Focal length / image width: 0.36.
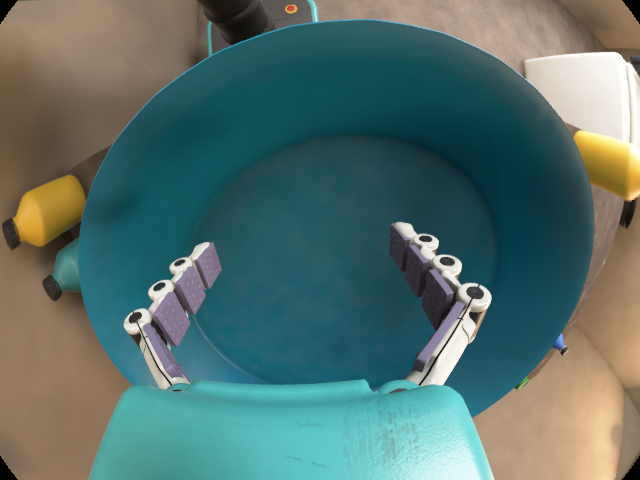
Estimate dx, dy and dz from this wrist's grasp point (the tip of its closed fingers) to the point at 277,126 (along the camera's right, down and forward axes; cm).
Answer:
(-2.8, -11.2, 5.0)

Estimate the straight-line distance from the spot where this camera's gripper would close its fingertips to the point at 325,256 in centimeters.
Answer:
18.6

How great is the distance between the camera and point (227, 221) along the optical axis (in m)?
0.304

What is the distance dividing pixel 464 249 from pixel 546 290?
0.173 m

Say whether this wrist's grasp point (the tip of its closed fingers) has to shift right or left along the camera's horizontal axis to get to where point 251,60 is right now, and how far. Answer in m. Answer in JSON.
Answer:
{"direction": "left", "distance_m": 0.022}

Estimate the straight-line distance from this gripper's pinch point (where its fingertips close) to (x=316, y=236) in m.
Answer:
0.170

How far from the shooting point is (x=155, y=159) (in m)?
0.133

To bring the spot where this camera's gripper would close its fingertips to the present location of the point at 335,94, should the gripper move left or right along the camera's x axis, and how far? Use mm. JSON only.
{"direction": "right", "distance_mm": 24}

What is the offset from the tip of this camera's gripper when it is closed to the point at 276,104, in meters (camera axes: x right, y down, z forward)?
(-0.020, -0.107, 0.003)

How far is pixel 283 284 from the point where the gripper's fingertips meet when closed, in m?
0.218

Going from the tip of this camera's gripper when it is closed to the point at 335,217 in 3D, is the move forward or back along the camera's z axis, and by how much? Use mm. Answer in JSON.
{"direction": "forward", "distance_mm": 158}

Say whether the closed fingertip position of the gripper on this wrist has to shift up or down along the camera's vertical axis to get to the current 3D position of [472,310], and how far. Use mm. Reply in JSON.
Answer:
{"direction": "down", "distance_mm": 21}

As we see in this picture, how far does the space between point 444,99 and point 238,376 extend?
1.937 ft

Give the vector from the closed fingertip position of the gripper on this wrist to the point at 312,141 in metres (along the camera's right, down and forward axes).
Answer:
(0.003, -0.123, 0.112)

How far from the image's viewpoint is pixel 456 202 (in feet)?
0.986

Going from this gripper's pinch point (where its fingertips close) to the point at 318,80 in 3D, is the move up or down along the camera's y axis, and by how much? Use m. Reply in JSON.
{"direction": "up", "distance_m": 0.109}

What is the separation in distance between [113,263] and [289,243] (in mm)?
229

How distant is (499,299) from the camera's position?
1.177 ft

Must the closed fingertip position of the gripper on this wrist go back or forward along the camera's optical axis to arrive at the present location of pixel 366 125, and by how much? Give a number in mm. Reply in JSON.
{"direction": "forward", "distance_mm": 80}

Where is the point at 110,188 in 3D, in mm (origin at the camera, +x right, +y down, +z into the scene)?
(-149, -37, 115)
